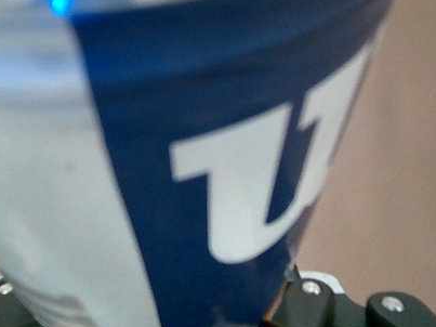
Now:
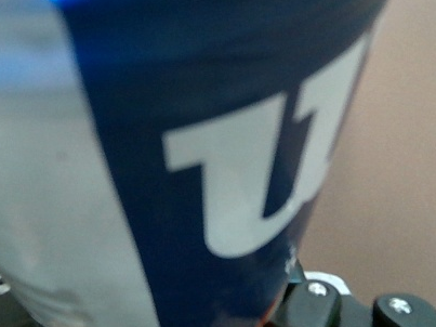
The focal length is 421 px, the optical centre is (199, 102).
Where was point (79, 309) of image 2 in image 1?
moved
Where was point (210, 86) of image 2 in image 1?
moved
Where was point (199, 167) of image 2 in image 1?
moved
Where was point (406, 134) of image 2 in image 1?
out of view
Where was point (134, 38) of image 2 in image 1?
moved
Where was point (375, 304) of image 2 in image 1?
on the gripper
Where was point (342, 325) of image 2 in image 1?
on the gripper
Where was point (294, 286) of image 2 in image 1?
on the gripper
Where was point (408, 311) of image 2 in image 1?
on the gripper
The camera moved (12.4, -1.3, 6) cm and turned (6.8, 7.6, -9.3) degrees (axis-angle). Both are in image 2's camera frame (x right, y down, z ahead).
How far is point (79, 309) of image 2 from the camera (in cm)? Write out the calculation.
Same point in image 1: it moved, so can't triangulate
Depth by eye ≈ 8.4 cm
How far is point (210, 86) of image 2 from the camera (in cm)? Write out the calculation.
Same point in image 1: it moved, so can't triangulate
Depth by eye ≈ 7.8 cm
